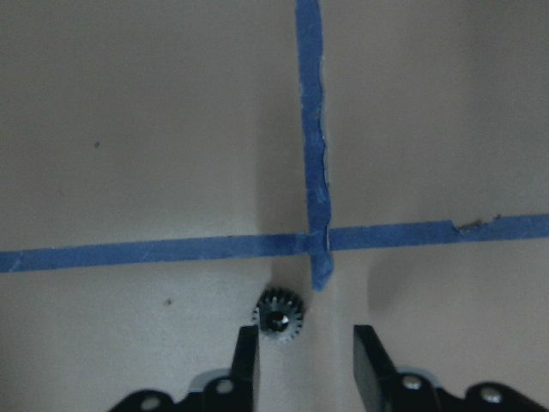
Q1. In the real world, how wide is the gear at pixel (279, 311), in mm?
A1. About 22 mm.

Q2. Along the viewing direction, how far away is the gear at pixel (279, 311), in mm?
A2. Looks like 174 mm.

